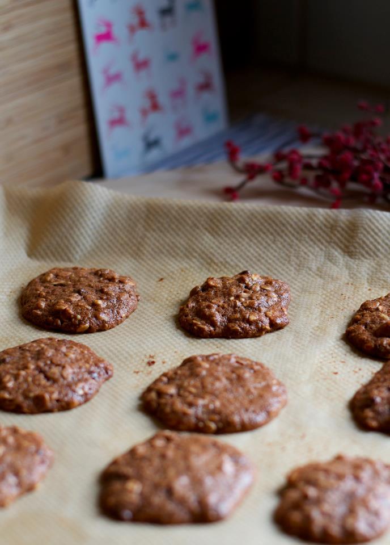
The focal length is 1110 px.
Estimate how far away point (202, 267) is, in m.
0.660
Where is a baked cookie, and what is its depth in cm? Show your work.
Pixel: (176, 480)
Opposite edges: (101, 489), (253, 471)
Apparent size = sqrt((253 - 101)^2 + (489 - 471)^2) = 153 px
Physical size: about 7.3 cm
Depth = focal length * physical size / apparent size = 1110 * 7.3 / 153 = 53.0 cm
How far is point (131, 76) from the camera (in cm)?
78.3
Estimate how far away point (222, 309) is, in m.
0.619
